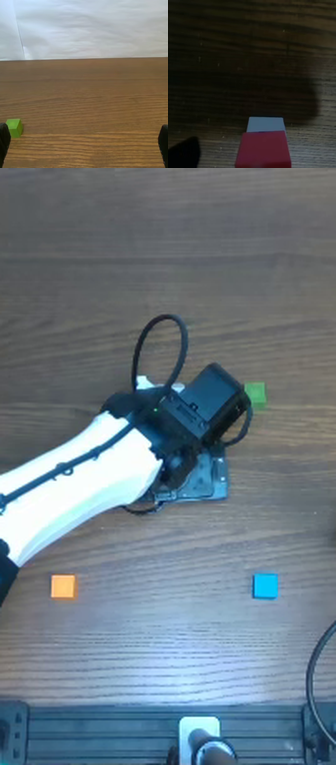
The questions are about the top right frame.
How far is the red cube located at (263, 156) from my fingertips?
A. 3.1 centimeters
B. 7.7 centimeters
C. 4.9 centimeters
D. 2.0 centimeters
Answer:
D
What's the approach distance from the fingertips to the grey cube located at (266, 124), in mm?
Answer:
18 millimeters
